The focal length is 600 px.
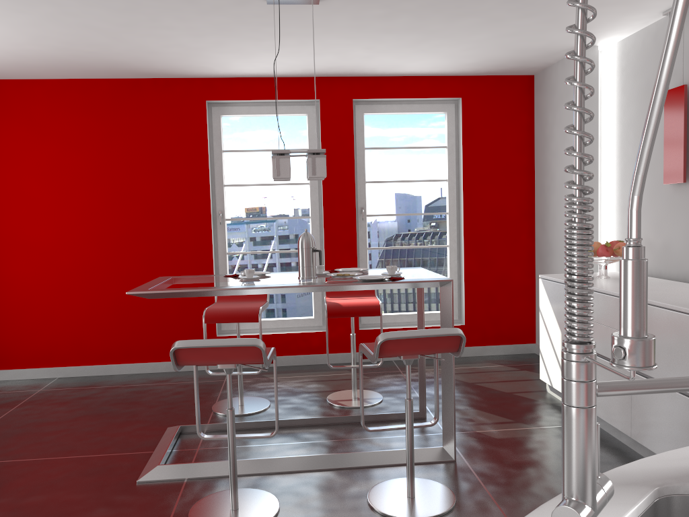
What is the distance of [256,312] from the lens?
13.4 feet

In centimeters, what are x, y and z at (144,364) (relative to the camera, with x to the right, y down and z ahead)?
(-179, 95, 534)

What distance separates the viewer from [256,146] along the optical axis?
5.44m

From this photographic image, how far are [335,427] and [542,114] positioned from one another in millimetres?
3365

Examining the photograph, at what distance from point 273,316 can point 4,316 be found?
234 centimetres

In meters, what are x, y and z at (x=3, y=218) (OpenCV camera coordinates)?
(-2.96, -0.35, 5.16)

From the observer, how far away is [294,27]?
155 inches

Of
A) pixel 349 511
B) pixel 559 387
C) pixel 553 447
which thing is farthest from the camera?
pixel 559 387

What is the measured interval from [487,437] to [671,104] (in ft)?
7.88

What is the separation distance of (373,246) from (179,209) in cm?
180

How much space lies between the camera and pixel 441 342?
8.59 feet

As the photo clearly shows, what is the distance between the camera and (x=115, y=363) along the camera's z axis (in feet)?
17.5

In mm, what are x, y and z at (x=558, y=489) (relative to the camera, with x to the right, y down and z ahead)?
(1037, 1122, 2897)

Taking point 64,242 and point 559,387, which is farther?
point 64,242

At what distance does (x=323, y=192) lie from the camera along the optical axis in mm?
5405

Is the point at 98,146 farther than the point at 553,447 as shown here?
Yes

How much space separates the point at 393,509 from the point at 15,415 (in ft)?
9.83

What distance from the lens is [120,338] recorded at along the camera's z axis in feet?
17.5

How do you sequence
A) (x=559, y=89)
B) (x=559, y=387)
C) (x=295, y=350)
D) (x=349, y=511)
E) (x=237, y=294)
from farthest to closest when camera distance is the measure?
1. (x=295, y=350)
2. (x=559, y=89)
3. (x=559, y=387)
4. (x=237, y=294)
5. (x=349, y=511)

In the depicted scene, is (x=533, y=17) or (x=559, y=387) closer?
(x=533, y=17)

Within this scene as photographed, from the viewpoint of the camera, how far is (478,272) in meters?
5.59

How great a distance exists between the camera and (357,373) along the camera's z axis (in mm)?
5119

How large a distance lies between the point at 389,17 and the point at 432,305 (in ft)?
9.21
